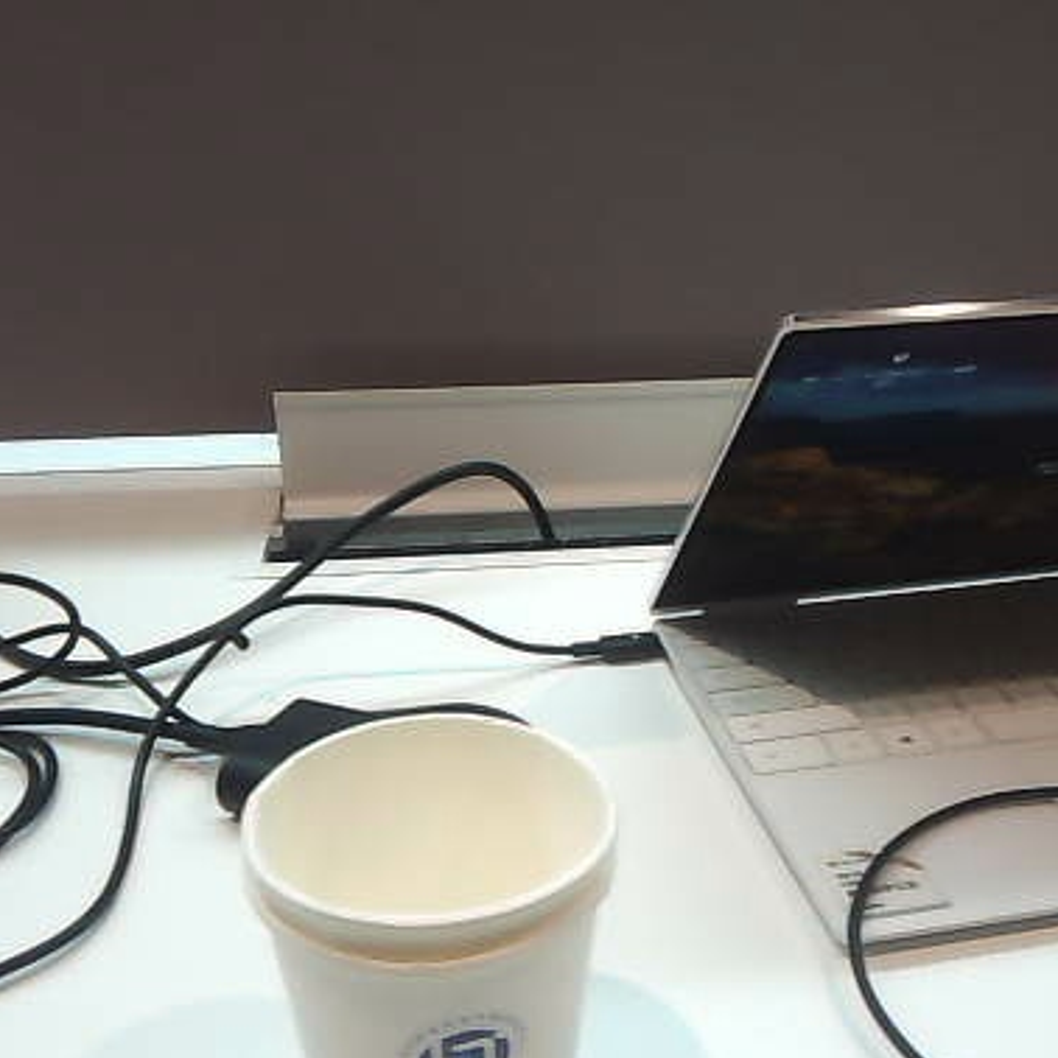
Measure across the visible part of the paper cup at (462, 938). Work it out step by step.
Physical size: about 6.0 cm
Endpoints: (278, 962), (595, 921)
Size in the image = sqrt((595 - 278)^2 + (962 - 921)^2) = 320 px
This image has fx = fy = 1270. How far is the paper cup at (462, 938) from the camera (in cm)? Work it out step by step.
Distance from the camera = focal length * physical size / size in the image = 1270 * 6.0 / 320 = 23.8 cm
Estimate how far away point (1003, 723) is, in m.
0.450
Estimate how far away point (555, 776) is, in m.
0.273
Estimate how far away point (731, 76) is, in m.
0.635
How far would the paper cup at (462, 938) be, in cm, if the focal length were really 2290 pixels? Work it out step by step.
Distance from the camera = focal length * physical size / size in the image = 2290 * 6.0 / 320 = 42.9 cm
